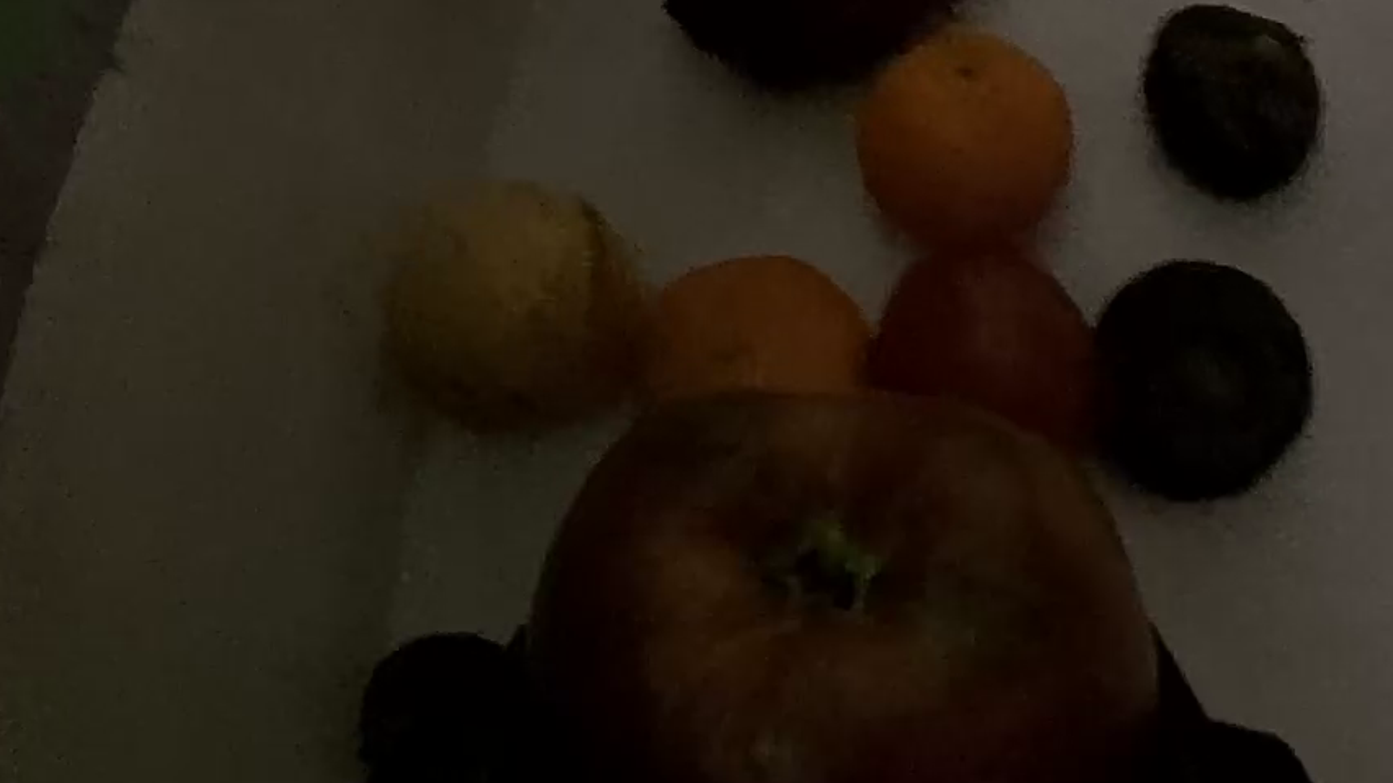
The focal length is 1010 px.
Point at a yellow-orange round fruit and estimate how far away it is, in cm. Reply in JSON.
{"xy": [967, 125], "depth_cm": 14.2}
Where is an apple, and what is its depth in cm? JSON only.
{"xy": [839, 648], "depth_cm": 7.5}
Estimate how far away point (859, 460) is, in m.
0.09
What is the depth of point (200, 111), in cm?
10.6
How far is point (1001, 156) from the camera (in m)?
0.14
